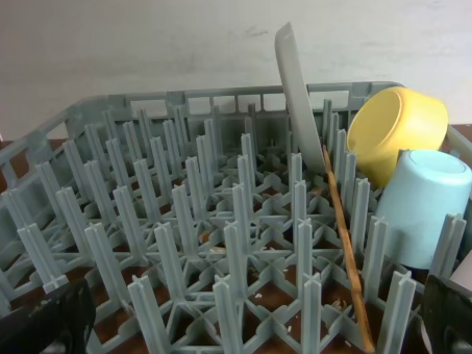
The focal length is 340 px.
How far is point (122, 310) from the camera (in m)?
0.291
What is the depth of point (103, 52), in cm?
57.7
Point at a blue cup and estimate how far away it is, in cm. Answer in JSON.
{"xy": [427, 191], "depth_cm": 26.2}
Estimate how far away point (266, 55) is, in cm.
56.3
